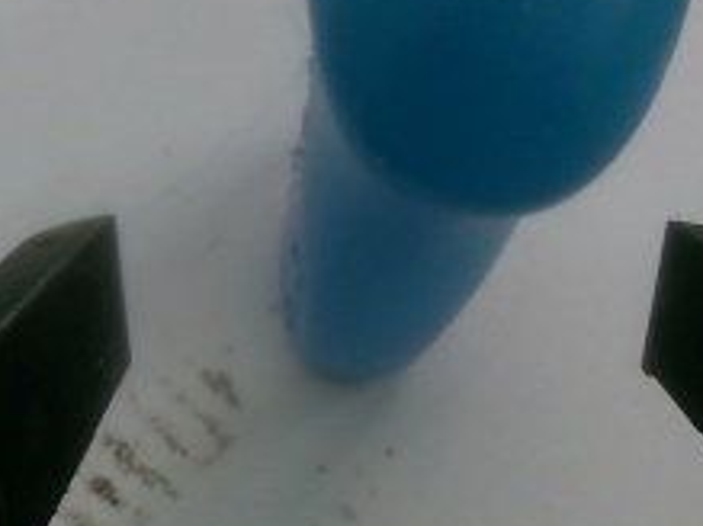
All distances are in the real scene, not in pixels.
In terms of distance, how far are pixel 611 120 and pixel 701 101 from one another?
219mm

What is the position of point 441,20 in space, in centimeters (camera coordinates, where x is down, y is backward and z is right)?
(-2.8, -8.0, 1.0)

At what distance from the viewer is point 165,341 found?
0.222 meters

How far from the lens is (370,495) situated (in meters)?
0.215

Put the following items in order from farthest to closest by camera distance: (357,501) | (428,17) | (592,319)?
(592,319) → (357,501) → (428,17)

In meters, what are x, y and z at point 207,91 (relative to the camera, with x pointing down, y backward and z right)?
(-0.063, -0.252, -0.053)

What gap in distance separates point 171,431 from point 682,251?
0.164m

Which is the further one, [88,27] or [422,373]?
[88,27]

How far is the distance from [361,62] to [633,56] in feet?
0.108

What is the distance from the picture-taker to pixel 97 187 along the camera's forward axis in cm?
23.5

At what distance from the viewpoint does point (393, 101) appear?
8.6 cm

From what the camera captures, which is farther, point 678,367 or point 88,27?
point 88,27

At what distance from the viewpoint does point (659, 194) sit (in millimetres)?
260

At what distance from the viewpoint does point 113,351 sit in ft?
0.326

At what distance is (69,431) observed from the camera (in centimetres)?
8.4

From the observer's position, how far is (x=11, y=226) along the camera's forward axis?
8.95 inches

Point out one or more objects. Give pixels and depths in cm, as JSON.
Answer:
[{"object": "upright blue bottle", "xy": [473, 91], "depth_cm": 8.3}]
